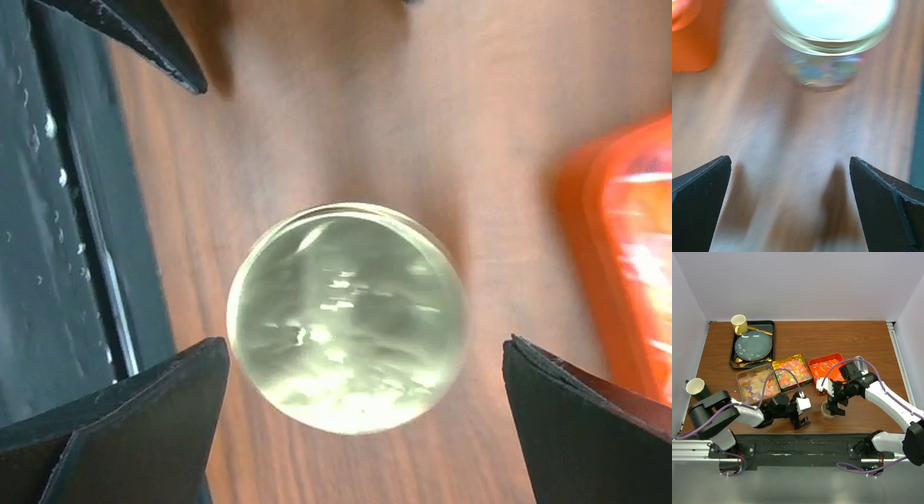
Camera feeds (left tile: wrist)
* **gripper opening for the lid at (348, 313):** 8 cm.
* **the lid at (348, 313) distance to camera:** 15 cm.
